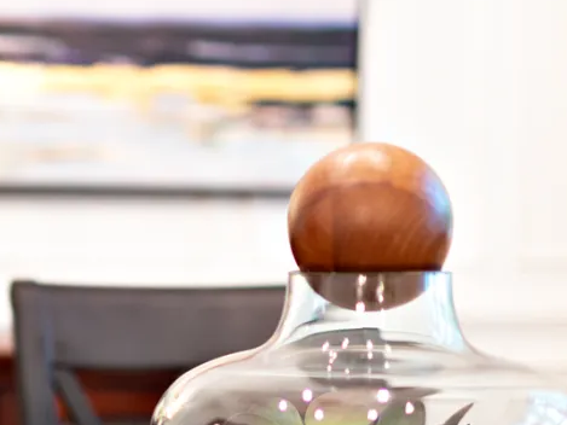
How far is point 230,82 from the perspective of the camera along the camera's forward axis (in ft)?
8.79

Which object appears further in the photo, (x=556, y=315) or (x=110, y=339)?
(x=556, y=315)

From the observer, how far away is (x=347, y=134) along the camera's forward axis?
2.78 metres

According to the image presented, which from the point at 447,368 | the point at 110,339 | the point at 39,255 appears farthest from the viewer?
the point at 39,255

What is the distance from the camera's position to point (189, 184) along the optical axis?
2.64m

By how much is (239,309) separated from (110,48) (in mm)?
1293

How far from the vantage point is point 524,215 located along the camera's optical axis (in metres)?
2.94

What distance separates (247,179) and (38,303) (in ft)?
4.51

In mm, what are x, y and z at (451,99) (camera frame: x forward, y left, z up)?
(2899, -372, 250)

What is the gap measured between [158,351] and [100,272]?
4.10ft

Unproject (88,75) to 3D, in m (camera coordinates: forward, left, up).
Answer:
(2.58, 0.40, 0.29)

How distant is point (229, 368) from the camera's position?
68 centimetres

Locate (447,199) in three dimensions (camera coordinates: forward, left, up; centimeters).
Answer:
(65, -8, 1)

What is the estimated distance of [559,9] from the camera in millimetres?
2992

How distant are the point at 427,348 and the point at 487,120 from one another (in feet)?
7.57

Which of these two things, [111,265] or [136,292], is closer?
[136,292]

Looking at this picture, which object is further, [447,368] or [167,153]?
[167,153]

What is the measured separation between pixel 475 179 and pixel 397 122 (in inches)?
9.0

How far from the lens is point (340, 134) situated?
2.77m

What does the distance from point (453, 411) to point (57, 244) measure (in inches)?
79.8

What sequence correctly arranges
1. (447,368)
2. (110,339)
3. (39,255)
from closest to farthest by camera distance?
1. (447,368)
2. (110,339)
3. (39,255)

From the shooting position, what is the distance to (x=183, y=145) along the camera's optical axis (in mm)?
2638

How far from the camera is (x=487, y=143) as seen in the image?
292cm
